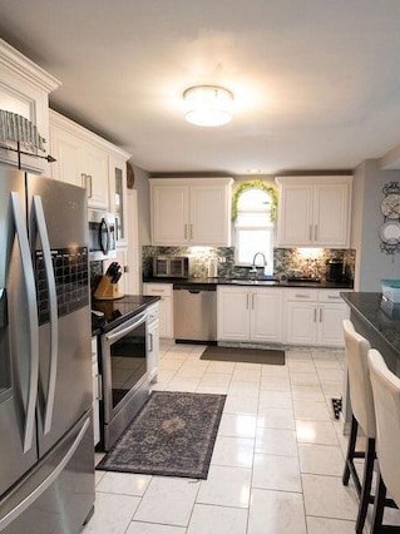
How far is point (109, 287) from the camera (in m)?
2.967
